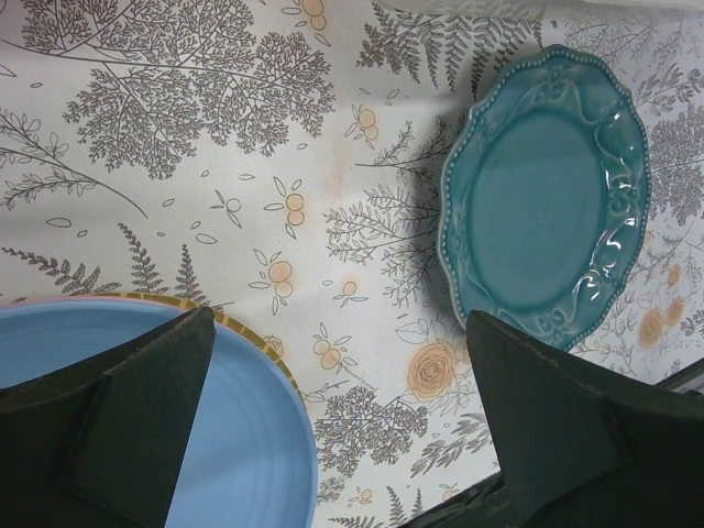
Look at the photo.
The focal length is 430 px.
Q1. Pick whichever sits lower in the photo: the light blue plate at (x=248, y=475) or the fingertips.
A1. In the photo, the light blue plate at (x=248, y=475) appears lower than the fingertips.

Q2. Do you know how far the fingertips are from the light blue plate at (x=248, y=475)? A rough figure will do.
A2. I'd put it at 109 mm.

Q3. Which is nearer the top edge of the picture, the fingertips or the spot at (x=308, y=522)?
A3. The fingertips are nearer the top of the picture than the spot at (x=308, y=522).

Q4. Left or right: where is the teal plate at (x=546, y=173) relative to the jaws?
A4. I'd say right.

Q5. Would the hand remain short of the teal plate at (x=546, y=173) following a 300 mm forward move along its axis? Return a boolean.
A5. false

